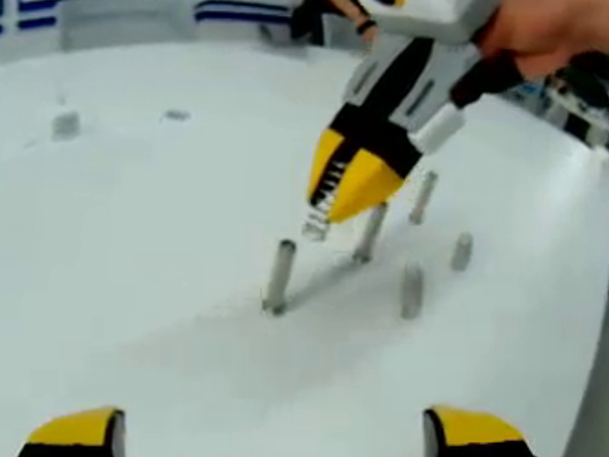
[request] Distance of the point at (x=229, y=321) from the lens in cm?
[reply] 25.4 centimeters
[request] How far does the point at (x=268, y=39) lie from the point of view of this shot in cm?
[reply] 106.0 centimeters
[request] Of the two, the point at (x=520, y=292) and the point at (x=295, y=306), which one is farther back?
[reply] the point at (x=520, y=292)
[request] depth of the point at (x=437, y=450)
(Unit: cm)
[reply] 8.0 centimeters
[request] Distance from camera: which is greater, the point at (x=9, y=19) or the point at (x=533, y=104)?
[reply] the point at (x=533, y=104)
